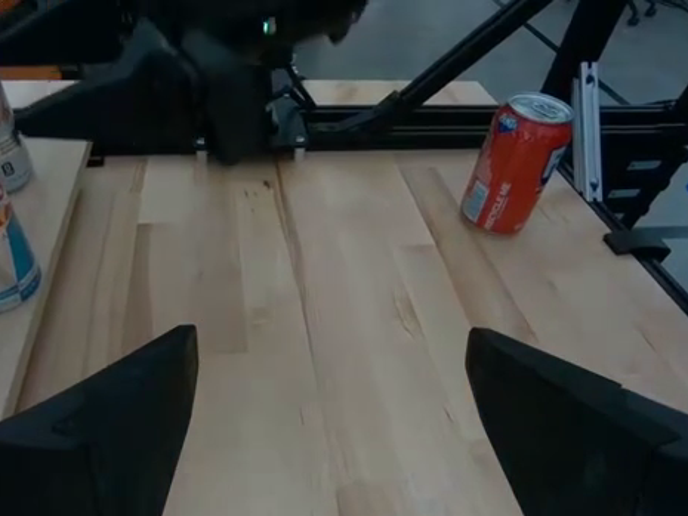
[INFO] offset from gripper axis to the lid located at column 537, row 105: Right by 18.8 centimetres; up by 5.0 centimetres.
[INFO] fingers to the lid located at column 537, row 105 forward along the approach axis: 33.0 centimetres.
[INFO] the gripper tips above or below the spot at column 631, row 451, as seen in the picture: Above.
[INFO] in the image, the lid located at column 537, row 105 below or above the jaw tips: Above.
